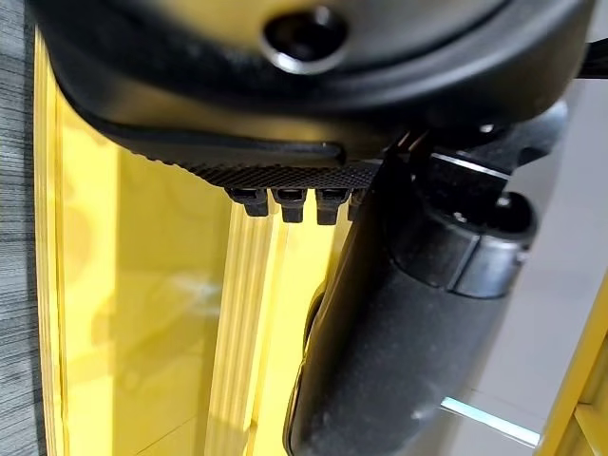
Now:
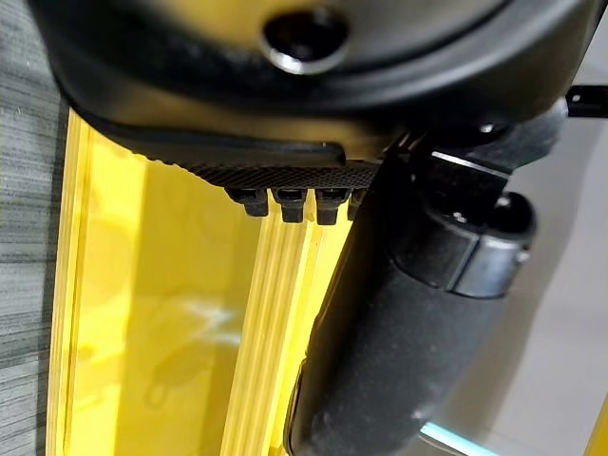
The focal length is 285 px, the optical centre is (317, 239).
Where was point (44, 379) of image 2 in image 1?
[36, 357]
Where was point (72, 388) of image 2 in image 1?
[64, 364]
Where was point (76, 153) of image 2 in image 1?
[44, 127]
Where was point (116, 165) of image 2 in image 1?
[88, 140]
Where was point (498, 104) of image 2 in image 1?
on the gripper
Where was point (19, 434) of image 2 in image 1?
[16, 411]
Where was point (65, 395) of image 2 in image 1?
[57, 372]
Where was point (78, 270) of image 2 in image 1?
[58, 249]
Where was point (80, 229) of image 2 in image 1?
[56, 208]
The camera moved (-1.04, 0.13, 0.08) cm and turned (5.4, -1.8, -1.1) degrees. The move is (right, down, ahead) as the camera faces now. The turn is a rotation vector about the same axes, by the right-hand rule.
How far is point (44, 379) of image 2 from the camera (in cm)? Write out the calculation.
Match in image 1: (36, 357)
Lens distortion: small
Without the rotation = (36, 357) rotated by (-5.4, 1.8, 1.1) degrees = (39, 380)
Disparity in x = 39 - 44 = -5 px, too small to triangulate
Depth ≈ 56.9 cm
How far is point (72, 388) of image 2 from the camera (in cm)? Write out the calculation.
Match in image 1: (64, 364)
Lens distortion: small
Without the rotation = (64, 364) rotated by (-5.4, 1.8, 1.1) degrees = (66, 388)
Disparity in x = 66 - 72 = -6 px, too small to triangulate
Depth ≈ 45.2 cm
